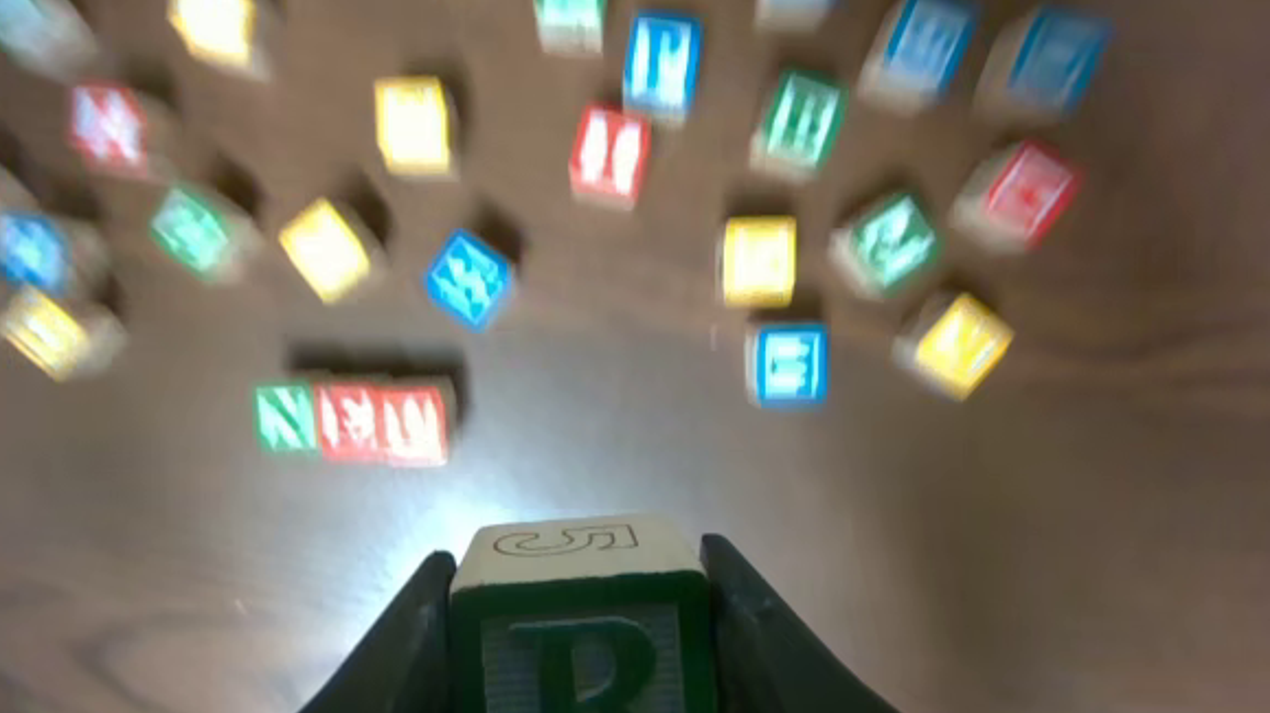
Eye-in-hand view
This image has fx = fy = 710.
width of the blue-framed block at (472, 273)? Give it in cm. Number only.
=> 3.8
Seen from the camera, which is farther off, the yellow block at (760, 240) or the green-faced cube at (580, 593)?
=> yellow block
